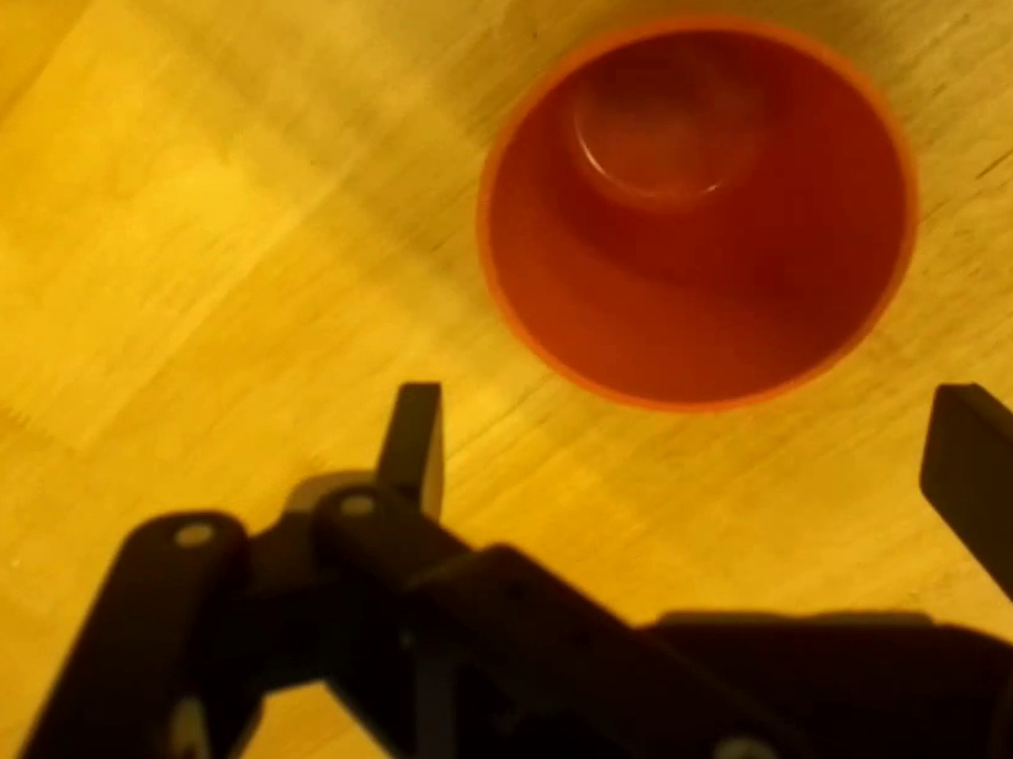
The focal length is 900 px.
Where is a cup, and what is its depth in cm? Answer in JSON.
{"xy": [700, 187], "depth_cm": 24.0}
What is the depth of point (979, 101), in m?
0.226
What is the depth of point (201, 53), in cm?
24.0
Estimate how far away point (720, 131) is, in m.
0.234
